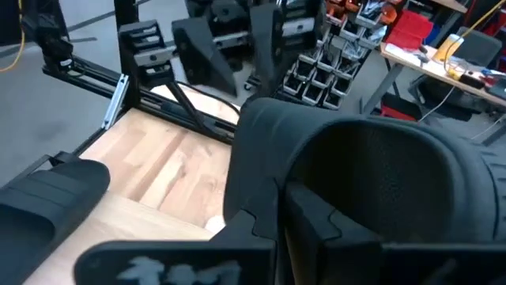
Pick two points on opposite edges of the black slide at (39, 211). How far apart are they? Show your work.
Physical size ≈ 9.8 cm
Edge pixels: (10, 182), (65, 237)
Size in pixels = √((65 - 10)² + (237 - 182)²) = 78 px
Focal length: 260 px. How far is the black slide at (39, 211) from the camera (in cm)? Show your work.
Distance from the camera = focal length × physical size / size in pixels = 260 × 9.8 / 78 = 32.7 cm
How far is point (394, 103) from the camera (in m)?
2.32
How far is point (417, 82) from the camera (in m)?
2.44
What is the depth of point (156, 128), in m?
0.72
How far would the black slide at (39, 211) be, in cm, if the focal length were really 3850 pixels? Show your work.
Distance from the camera = focal length × physical size / size in pixels = 3850 × 9.8 / 78 = 483.7 cm
